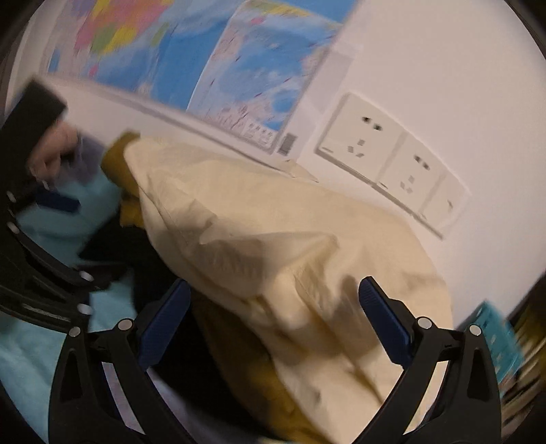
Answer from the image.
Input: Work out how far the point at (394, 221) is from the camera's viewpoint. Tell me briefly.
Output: Around 232 mm.
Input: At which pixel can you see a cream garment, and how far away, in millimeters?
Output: (290, 246), 118 mm
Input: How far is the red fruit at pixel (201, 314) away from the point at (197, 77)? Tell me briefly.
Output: I don't see the red fruit anywhere in the frame.
